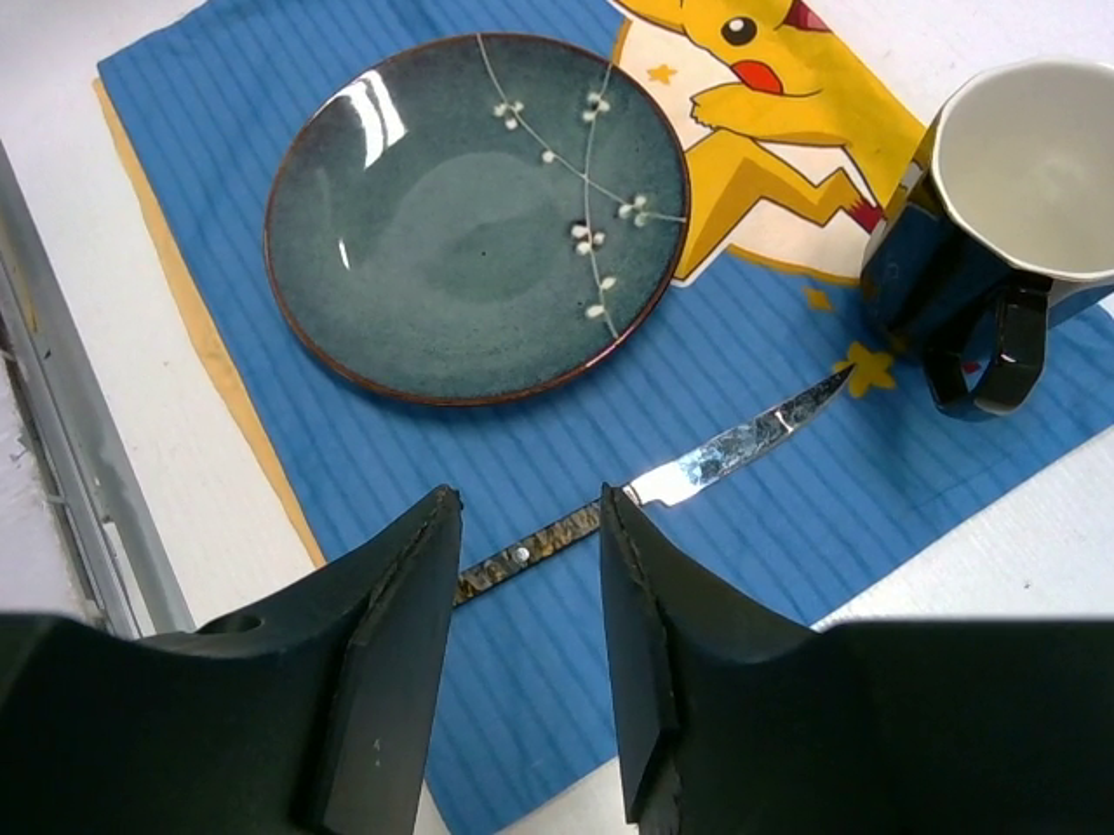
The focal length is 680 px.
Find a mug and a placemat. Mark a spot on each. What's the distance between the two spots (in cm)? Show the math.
Mug: at (993, 251), depth ≈ 21.4 cm
Placemat: at (214, 94), depth ≈ 40.1 cm
Gap across the image ≈ 37.0 cm
Depth gap = 40.1 - 21.4 = 18.7 cm
Distance = √(gap across the image² + depth gap²) = √(37.0² + 18.7²) = 41.5 cm
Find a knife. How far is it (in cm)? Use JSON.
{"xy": [679, 479], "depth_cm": 30.9}
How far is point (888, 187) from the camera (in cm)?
34.3
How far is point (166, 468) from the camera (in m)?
0.339
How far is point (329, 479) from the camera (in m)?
0.323
